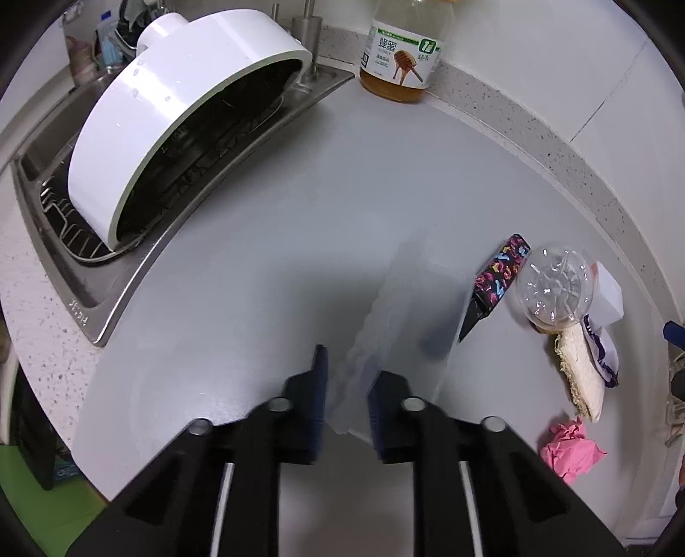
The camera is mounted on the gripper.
Depth of the spot at (259, 176) from the viewer, in inches? A rough figure will do. -> 7 inches
What is the distance between the camera and the spot at (489, 306), in inches? A rough figure will do. -> 6 inches
How far from the camera would you say the spot at (178, 114) is, in inches? A rough figure will do. -> 3 inches
What's the camera's distance to the spot at (284, 173), in inches? A rough figure will do. -> 7 inches
Can you tell how far the spot at (457, 151) is from the camera, in inches? A rough figure will do. -> 9 inches
Which is closer to the camera if you compare the spot at (462, 186) and the spot at (337, 492)? -> the spot at (337, 492)
Next, the distance between the spot at (457, 151) and the spot at (178, 114). Give it in inches. A rough figure will do. -> 10 inches
